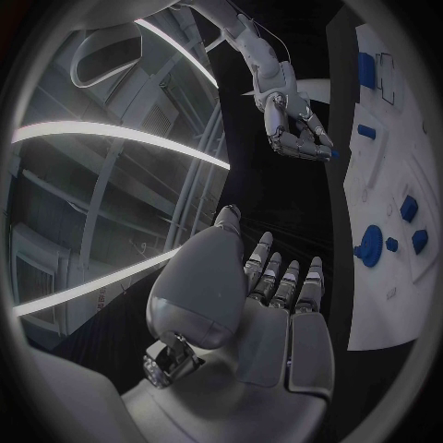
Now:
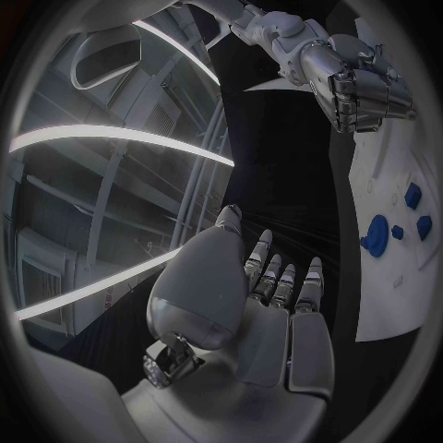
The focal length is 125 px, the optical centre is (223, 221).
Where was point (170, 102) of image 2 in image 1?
[168, 103]
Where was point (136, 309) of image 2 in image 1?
[128, 311]
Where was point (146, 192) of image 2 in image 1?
[141, 192]
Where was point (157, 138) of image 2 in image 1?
[154, 139]
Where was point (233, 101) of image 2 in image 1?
[230, 105]
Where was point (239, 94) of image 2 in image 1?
[237, 98]
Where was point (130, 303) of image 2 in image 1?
[123, 304]
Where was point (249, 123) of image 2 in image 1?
[246, 127]
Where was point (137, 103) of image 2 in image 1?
[136, 102]
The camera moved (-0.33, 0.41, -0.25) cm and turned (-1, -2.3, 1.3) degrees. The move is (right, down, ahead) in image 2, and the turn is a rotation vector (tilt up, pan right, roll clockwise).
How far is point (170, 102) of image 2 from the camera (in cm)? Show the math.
Match in image 1: (168, 103)
Lens distortion: too large to triangulate
Estimated depth ~ 205.4 cm
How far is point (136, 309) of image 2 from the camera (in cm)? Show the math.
Match in image 1: (128, 311)
Lens distortion: too large to triangulate
Estimated depth ~ 62.4 cm
